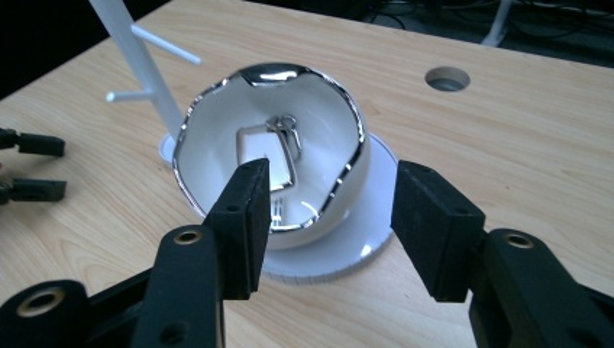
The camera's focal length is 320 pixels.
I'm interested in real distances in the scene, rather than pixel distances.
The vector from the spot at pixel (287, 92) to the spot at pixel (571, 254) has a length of 244 millimetres.
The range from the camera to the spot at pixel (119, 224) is 297 millimetres.
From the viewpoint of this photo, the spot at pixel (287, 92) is 254 millimetres away.
